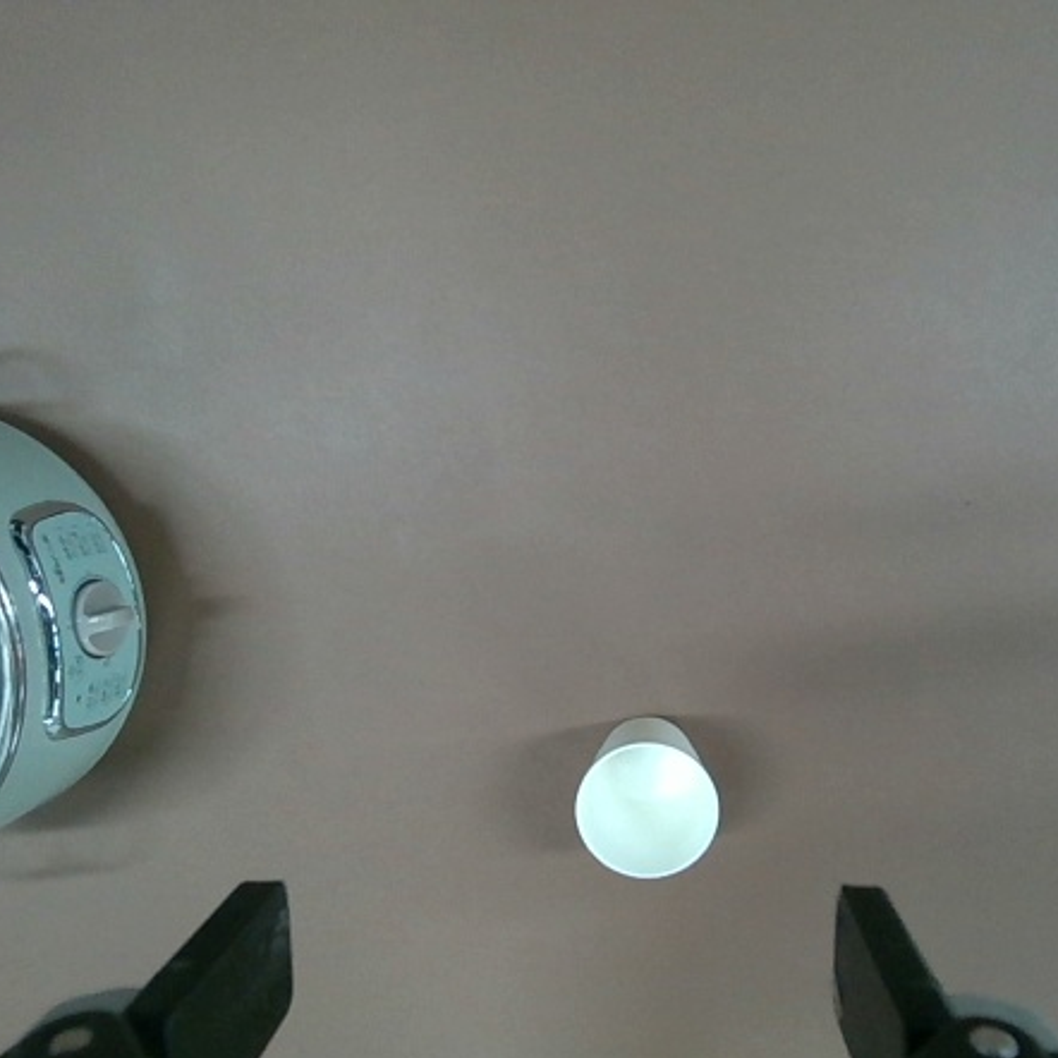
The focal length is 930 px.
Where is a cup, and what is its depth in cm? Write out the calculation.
Pixel: (647, 800)
Edge pixels: (594, 855), (696, 754)
Span in pixels = sqrt((696 - 594)^2 + (855 - 754)^2) = 144 px
Real span ≈ 7.8 cm
Depth = focal length * real span / span in pixels = 930 * 7.8 / 144 = 50.4 cm
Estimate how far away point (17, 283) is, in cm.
53.4
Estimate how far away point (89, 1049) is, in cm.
10.3
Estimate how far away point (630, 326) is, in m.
0.54
